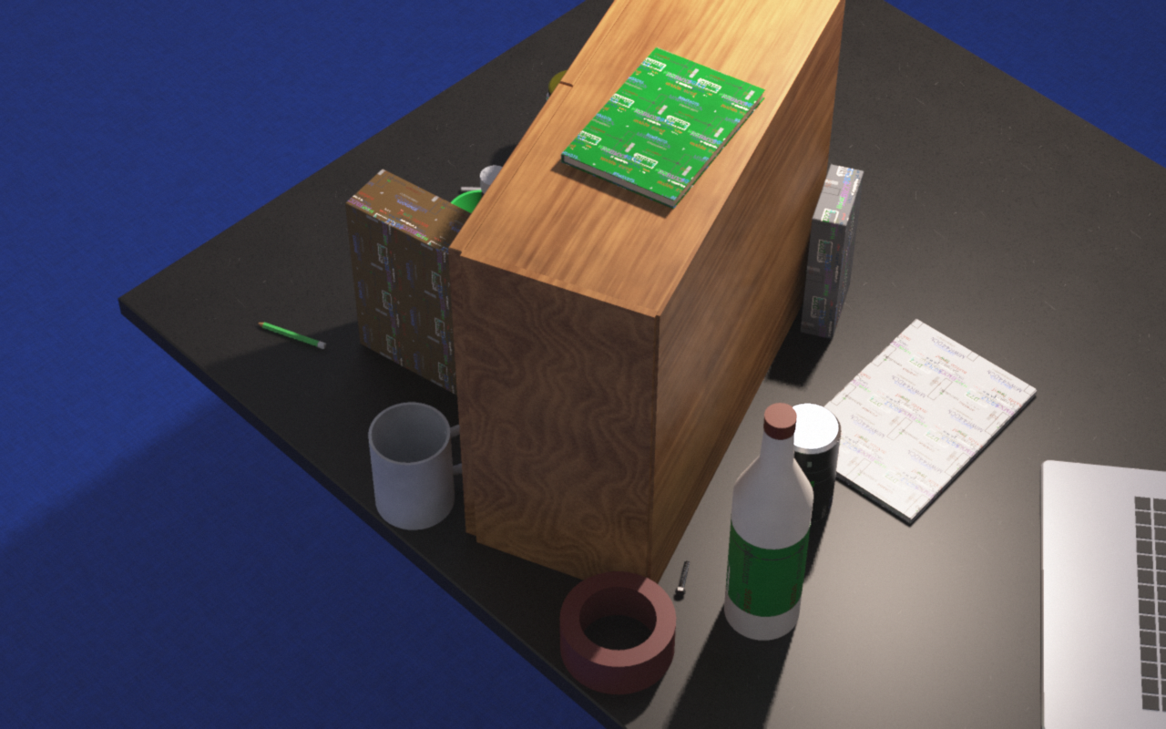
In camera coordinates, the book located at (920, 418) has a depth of 8.1 ft.
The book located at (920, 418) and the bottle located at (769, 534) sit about 1.2 ft from each other.
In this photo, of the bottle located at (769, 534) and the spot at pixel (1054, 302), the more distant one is the spot at pixel (1054, 302).
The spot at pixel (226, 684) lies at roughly 11.0 ft from the camera.
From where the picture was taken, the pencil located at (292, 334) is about 8.4 ft away.
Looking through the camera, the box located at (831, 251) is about 8.1 ft away.
